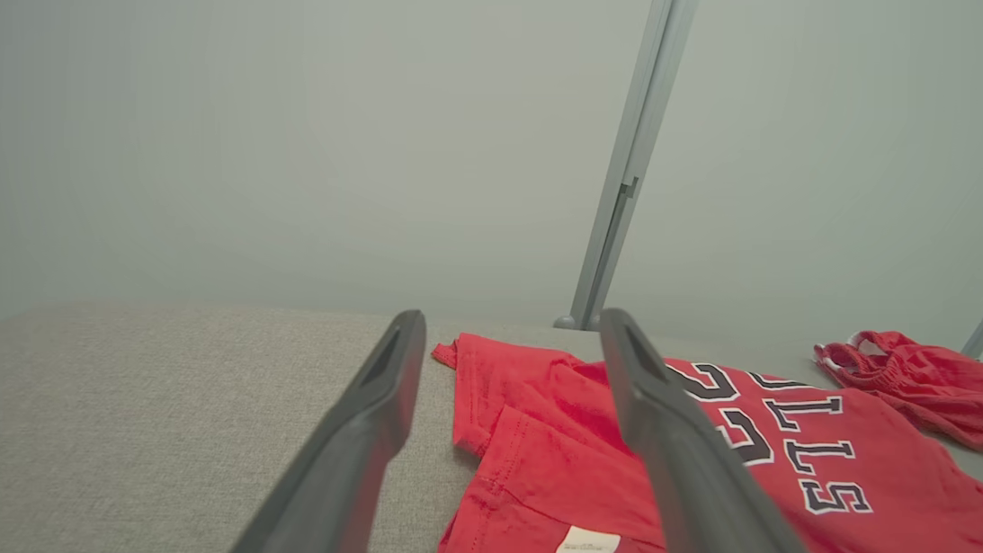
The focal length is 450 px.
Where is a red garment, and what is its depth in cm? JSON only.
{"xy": [959, 396], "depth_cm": 40.7}
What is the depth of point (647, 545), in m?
0.224
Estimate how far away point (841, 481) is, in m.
0.286
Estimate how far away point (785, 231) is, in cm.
82.6
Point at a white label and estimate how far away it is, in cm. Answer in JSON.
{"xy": [591, 544], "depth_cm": 22.2}
